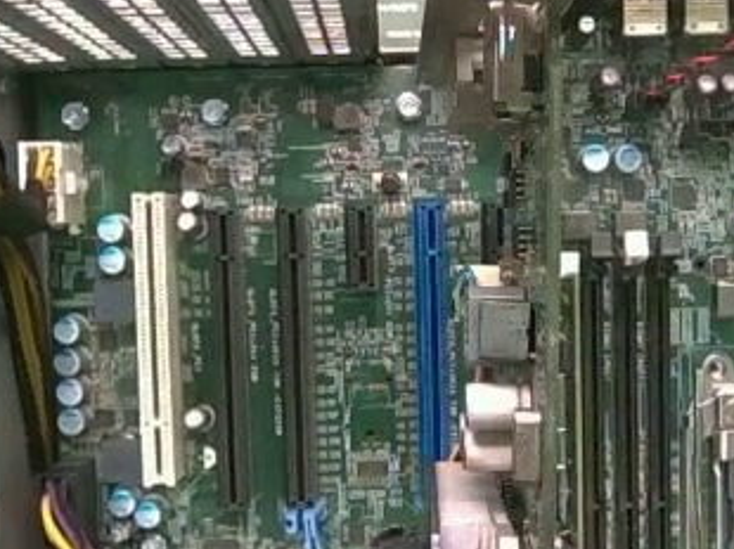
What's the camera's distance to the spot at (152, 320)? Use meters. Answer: 0.274 meters.
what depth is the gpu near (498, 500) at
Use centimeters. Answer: Roughly 14.0 centimeters from the viewpoint.
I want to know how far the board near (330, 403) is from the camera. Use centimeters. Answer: It's 28.4 centimeters away.
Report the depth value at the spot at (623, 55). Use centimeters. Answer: About 27.8 centimeters from the camera.
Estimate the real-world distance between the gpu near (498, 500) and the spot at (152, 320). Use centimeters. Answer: Best guess: 15.9 centimeters.
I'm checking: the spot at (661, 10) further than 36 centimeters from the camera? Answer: No
